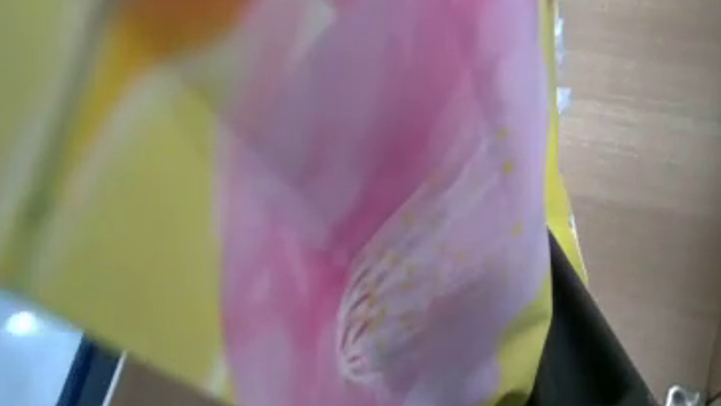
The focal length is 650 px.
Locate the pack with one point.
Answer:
(262,147)

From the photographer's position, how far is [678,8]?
0.41m

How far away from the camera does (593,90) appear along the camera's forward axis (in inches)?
16.09

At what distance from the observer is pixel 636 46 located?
0.41 m

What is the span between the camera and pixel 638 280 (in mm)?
359
